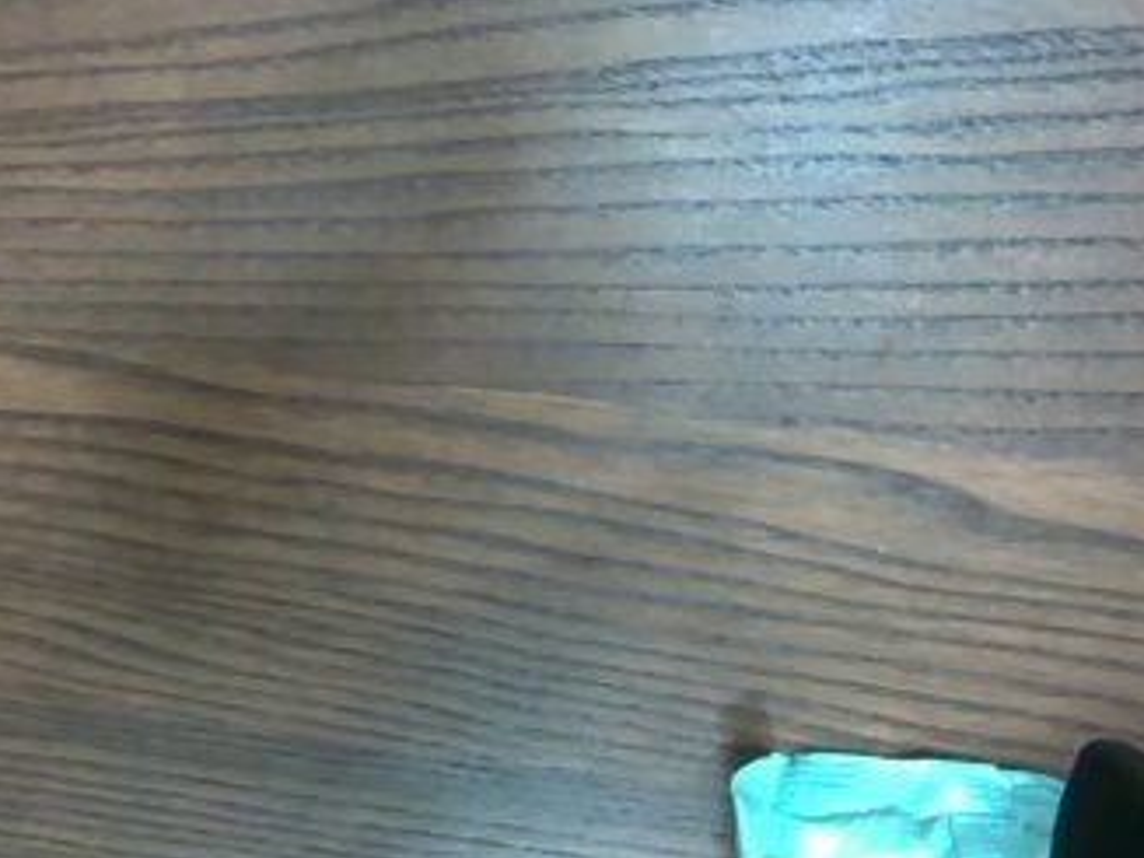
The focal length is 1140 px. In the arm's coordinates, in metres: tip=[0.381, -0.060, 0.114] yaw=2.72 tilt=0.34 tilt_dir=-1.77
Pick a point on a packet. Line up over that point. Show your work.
Packet: pixel (893, 842)
Where the gripper would land: (478, 507)
Error right in the image ≈ 0.076 m
Error up in the image ≈ -0.056 m
Image right, in the arm's axes = (cos(yaw), sin(yaw)) = (cos(2.72), sin(2.72)) = (-0.912, 0.409)
Image up, in the arm's axes = (-sin(yaw), cos(yaw)) = (-0.409, -0.912)
Move = error right × image right + error up × image up = 0.076 × (-0.912, 0.409) + (-0.056) × (-0.409, -0.912) = (-0.046, 0.082) m
Target = tip + move = (0.381, -0.060) + (-0.046, 0.082) = (0.335, 0.022) m
Distance to move = √((-0.046)² + 0.082²) = 0.094 m
Already lined up (within 0.02 m)? 0.094 ≥ 0.02, so no
